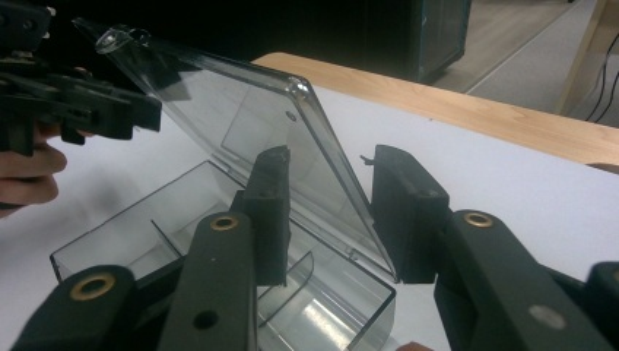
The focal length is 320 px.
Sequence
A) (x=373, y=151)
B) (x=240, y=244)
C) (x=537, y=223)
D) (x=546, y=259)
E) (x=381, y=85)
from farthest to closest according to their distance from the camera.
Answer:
(x=381, y=85)
(x=373, y=151)
(x=537, y=223)
(x=546, y=259)
(x=240, y=244)

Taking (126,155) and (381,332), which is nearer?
(381,332)

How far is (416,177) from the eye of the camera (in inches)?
3.22

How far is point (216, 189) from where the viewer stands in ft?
0.899

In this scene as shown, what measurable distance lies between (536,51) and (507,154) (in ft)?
6.830

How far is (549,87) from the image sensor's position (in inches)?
60.61

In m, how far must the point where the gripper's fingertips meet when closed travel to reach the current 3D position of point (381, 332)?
0.089

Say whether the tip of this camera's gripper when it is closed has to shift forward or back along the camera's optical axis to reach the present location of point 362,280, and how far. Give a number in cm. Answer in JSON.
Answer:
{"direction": "forward", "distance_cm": 5.4}

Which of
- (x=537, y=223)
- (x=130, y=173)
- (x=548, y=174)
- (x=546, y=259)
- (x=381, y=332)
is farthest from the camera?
(x=130, y=173)

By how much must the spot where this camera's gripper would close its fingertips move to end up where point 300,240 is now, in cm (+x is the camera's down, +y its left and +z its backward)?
(3.4, 1.4, -8.6)

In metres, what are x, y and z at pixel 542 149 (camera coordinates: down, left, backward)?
(-0.024, -0.223, -0.301)

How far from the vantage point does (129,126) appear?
200 mm

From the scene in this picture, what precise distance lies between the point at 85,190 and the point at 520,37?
253.4cm

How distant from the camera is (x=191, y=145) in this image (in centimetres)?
36.9

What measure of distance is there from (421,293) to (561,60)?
6.975 ft

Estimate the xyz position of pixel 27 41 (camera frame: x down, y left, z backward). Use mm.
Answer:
(-99, 208, -233)

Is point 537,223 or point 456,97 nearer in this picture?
point 537,223

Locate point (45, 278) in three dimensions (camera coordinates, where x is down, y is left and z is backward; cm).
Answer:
(8.2, 20.9, -25.0)

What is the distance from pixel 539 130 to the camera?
32.3 cm

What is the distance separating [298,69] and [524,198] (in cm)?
40.2

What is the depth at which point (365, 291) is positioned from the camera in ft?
0.568

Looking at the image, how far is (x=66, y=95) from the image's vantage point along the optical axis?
7.47 inches

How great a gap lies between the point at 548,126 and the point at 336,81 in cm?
27.3

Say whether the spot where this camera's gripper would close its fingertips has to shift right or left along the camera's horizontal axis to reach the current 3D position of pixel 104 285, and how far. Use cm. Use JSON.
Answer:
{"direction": "left", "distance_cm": 4.4}

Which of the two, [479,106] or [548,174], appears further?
[479,106]

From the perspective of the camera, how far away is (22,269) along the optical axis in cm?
26.1

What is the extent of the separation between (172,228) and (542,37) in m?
2.535
